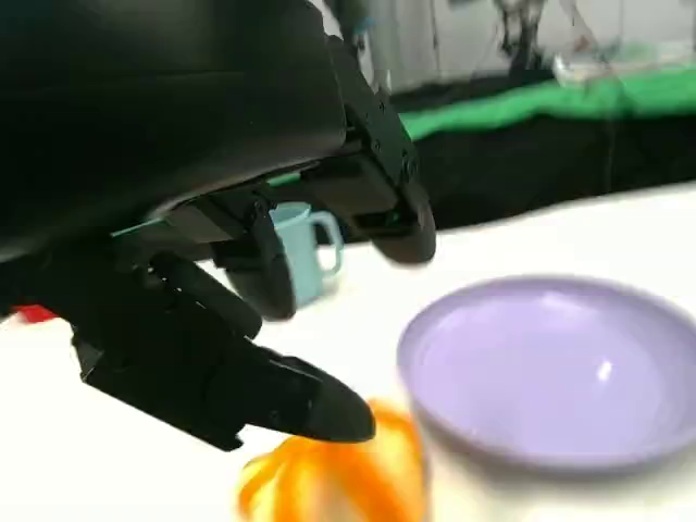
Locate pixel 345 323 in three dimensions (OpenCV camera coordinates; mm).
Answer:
(-8, 60, 423)

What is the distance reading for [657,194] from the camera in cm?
55.3

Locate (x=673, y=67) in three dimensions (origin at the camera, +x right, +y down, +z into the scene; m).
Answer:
(0.629, -0.385, 0.833)

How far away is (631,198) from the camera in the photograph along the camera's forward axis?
0.556 m

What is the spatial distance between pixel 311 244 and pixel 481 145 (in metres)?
0.501

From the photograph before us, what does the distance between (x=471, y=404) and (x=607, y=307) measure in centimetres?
14.2

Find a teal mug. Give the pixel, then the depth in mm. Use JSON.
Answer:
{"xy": [310, 250], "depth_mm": 449}

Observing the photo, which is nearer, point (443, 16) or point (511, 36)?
point (511, 36)

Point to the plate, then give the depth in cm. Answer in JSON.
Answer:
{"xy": [555, 371], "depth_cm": 29.9}

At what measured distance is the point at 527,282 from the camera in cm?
37.4

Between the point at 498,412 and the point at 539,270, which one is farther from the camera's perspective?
the point at 539,270

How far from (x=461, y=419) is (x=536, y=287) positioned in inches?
5.98

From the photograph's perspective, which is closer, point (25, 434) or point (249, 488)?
point (249, 488)

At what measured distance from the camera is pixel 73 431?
1.161ft

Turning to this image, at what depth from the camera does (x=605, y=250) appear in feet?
1.464

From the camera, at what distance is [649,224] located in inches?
18.87

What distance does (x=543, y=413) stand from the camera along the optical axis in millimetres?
269

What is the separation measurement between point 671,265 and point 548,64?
98.2 centimetres

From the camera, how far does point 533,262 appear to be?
0.457 m
